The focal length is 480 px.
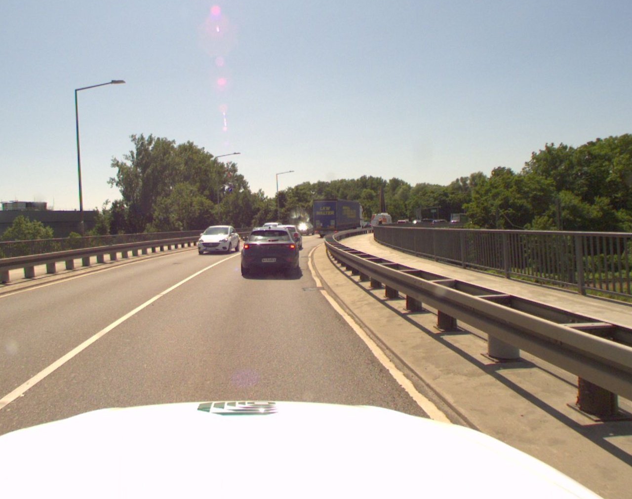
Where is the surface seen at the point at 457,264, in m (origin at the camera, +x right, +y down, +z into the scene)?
(3.75, 0.38, 14.21)

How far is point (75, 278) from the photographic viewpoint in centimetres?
1326

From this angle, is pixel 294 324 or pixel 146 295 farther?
pixel 146 295

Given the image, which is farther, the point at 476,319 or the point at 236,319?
the point at 236,319

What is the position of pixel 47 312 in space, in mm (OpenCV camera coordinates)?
(-4785, 1122, 7910)

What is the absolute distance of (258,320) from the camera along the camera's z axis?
7660 millimetres

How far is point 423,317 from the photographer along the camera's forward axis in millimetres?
7153

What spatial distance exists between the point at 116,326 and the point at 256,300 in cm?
312

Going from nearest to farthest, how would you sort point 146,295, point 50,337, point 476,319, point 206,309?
1. point 476,319
2. point 50,337
3. point 206,309
4. point 146,295

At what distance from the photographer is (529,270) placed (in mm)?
10015

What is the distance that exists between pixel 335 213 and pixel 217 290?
129 feet

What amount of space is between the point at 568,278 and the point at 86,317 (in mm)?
8018

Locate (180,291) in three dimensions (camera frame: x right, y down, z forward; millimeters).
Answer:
(-3122, 956, 10666)

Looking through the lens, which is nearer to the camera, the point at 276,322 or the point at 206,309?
the point at 276,322

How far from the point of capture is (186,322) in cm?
739

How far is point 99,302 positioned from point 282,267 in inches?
211

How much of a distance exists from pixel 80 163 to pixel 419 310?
20501 millimetres

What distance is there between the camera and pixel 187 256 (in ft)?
73.1

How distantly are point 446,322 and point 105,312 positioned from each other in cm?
552

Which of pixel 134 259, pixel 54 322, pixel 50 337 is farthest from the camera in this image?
pixel 134 259

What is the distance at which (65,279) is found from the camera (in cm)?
1323

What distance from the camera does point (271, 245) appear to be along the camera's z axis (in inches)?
526

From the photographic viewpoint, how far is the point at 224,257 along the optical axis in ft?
71.2
